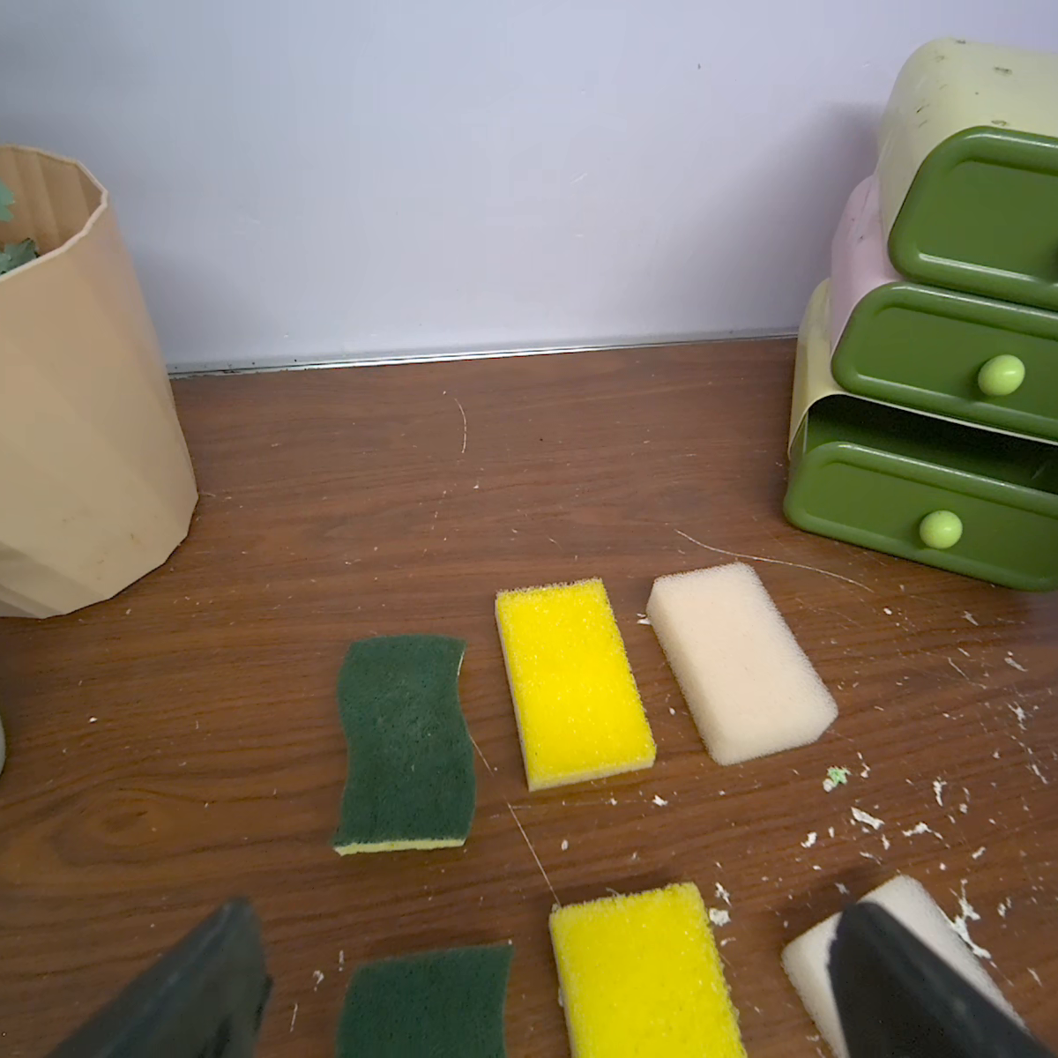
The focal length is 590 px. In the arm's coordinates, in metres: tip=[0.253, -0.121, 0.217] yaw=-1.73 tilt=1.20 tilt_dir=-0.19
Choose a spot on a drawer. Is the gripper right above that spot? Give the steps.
Drawer: pixel (886, 468)
Where the gripper would land: (497, 1052)
Gap right in the image ≈ 0.244 m
Gap up in the image ≈ 0.286 m
Image right, in the arm's axes = (cos(yaw), sin(yaw)) = (cos(-1.73), sin(-1.73)) = (-0.159, -0.987)
Image up, in the arm's axes = (-sin(yaw), cos(yaw)) = (0.987, -0.159)
Move = gap right × image right + gap up × image up = 0.244 × (-0.159, -0.987) + 0.286 × (0.987, -0.159) = (0.243, -0.286) m
Goal = tip + move = (0.253, -0.121) + (0.243, -0.286) = (0.496, -0.407) m
Length of the move = √(0.243² + (-0.286)²) = 0.375 m
Lined up (within 0.02 m)? 0.375 ≥ 0.02, so no
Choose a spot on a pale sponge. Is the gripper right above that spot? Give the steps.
Pale sponge: pixel (763, 707)
Where the gripper would land: (497, 1052)
Gap right in the image ≈ 0.140 m
Gap up in the image ≈ 0.142 m
Image right, in the arm's axes = (cos(yaw), sin(yaw)) = (cos(-1.73), sin(-1.73)) = (-0.159, -0.987)
Image up, in the arm's axes = (-sin(yaw), cos(yaw)) = (0.987, -0.159)
Move = gap right × image right + gap up × image up = 0.140 × (-0.159, -0.987) + 0.142 × (0.987, -0.159) = (0.118, -0.161) m
Goal = tip + move = (0.253, -0.121) + (0.118, -0.161) = (0.371, -0.282) m
Length of the move = √(0.118² + (-0.161)²) = 0.200 m
Lined up (within 0.02 m)? 0.200 ≥ 0.02, so no
